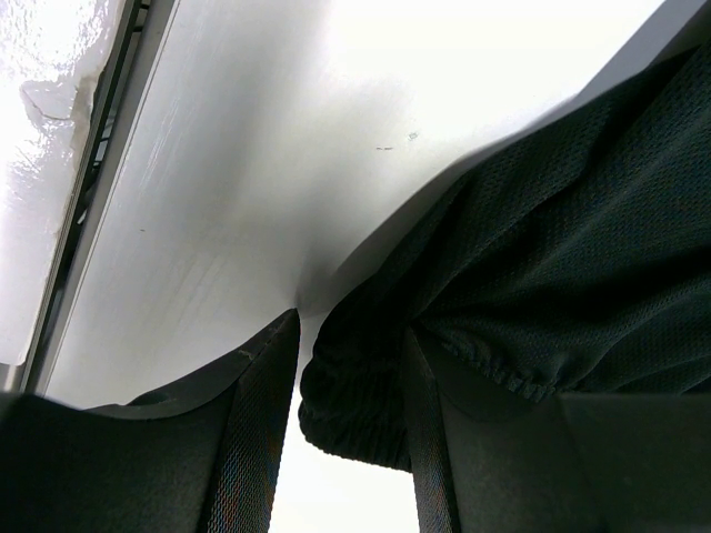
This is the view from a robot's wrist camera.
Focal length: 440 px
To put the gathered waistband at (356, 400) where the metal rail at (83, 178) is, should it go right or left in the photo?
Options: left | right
left
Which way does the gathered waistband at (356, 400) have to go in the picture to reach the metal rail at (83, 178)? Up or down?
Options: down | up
up
